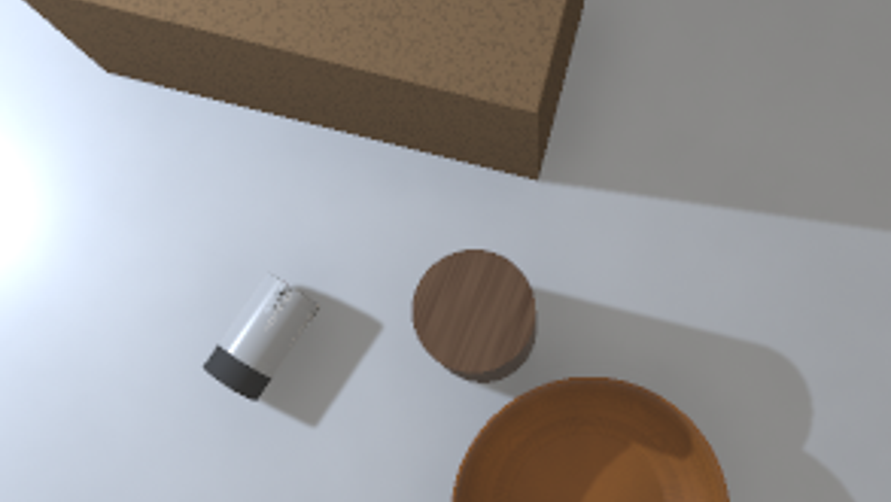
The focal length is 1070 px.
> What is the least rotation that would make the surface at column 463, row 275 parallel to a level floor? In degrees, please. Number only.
0
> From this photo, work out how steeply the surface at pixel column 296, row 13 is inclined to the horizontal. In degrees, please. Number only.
0
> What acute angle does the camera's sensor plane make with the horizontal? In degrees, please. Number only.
12
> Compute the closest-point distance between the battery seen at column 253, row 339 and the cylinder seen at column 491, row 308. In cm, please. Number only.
5.7
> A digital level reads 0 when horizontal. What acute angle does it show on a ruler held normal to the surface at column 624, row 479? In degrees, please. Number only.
90
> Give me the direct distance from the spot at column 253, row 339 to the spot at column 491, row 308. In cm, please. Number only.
13.3
